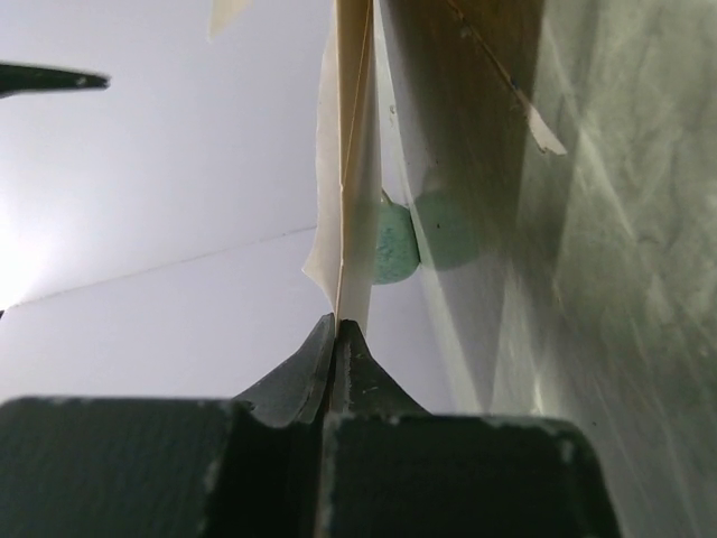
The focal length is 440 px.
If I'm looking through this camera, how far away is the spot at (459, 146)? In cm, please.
13.5
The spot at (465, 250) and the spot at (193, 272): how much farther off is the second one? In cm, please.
70.3
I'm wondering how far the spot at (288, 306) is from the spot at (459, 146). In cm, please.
65.5
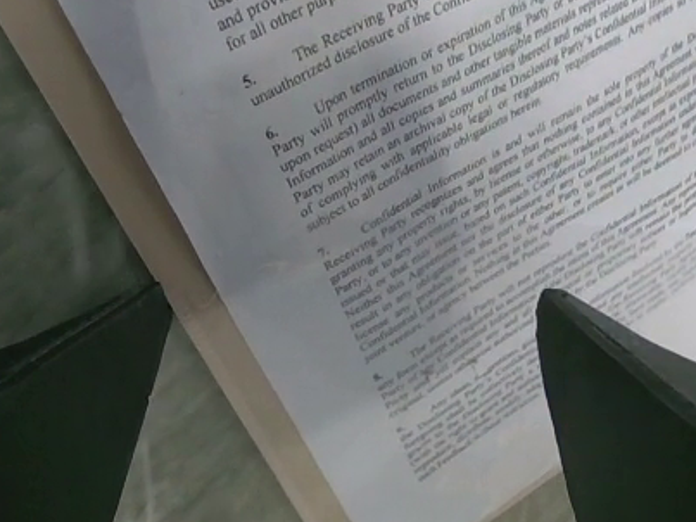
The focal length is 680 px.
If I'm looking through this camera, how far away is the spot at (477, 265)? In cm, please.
19.6
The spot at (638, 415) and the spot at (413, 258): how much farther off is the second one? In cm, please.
9.1
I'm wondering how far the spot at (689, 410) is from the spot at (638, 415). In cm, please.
1.1
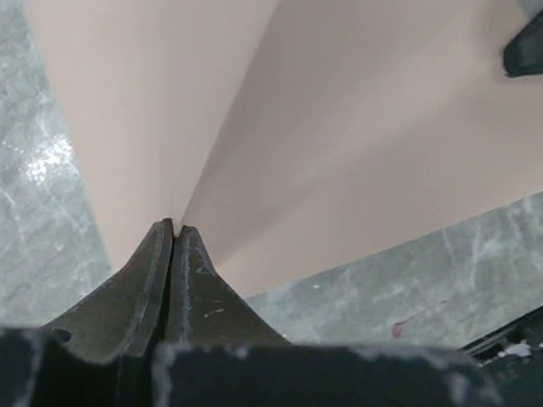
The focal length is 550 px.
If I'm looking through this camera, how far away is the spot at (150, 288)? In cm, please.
9.5
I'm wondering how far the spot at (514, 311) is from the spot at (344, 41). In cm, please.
20.6
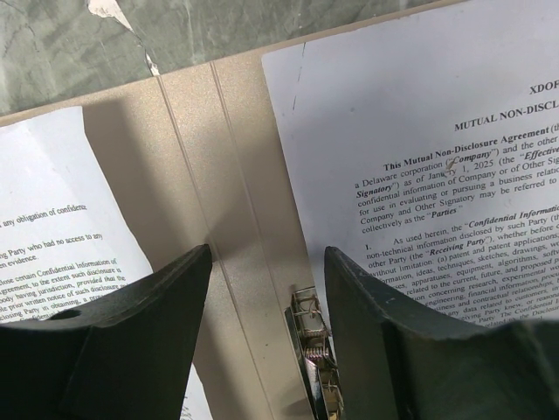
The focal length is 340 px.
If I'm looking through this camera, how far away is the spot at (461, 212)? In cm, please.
14.6
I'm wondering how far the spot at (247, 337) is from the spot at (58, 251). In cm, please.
9.5
